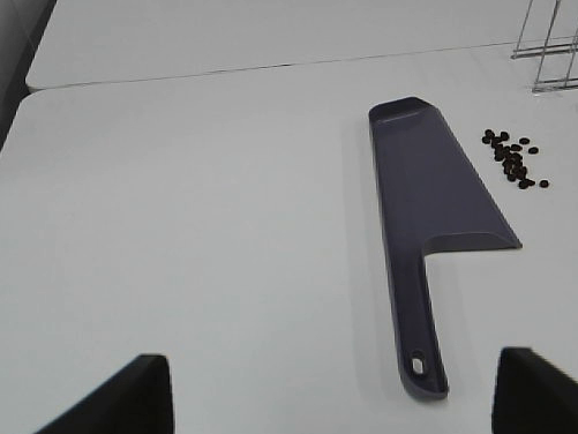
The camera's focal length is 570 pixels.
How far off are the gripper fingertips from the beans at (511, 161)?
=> Around 0.427 metres to the beans at (511, 161).
